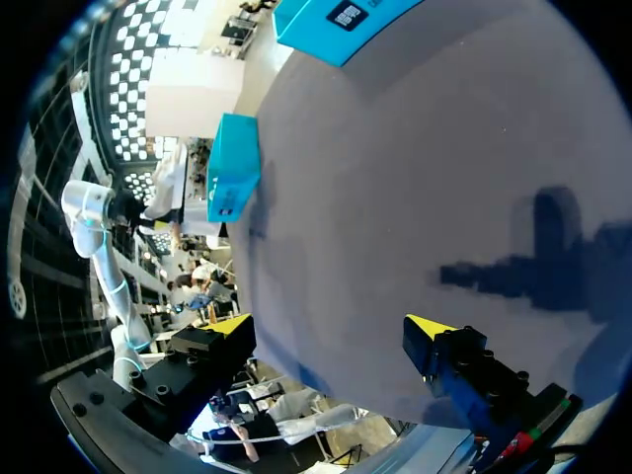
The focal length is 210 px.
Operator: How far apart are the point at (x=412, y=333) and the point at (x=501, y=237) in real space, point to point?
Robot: Approx. 152 millimetres
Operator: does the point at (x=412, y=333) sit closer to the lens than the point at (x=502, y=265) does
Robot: Yep
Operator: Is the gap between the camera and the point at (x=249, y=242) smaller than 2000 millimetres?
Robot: Yep
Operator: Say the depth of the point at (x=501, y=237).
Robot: Approx. 153 millimetres
